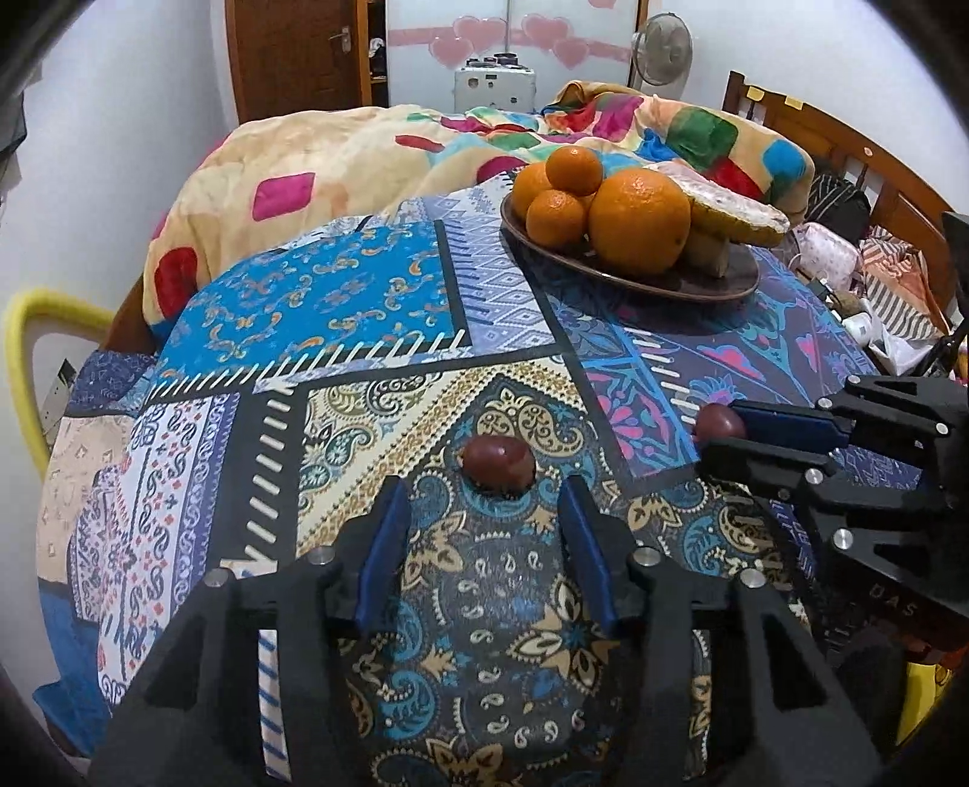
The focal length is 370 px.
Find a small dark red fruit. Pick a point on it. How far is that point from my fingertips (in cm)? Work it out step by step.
Where the fingertips would meet: pixel (485, 487), depth: about 13.1 cm
Small dark red fruit: pixel (496, 463), depth: about 12.2 cm
Ahead = object depth - fingertip depth = 12.2 - 13.1 = -0.9 cm
Right of the fingertips: about 0.4 cm
Down from the fingertips: about -1.1 cm
Distance = sqrt(ahead^2 + right^2 + down^2) = sqrt((-0.9)^2 + 0.4^2 + (-1.1)^2) = 1.5 cm
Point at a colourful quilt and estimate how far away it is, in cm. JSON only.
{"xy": [280, 176], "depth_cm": 41.2}
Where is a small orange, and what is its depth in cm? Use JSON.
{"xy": [573, 171], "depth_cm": 17.5}
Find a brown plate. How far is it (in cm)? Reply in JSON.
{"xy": [681, 283], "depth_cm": 20.6}
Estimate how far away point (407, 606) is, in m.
0.099
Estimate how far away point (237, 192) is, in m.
0.406
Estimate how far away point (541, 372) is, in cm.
16.5
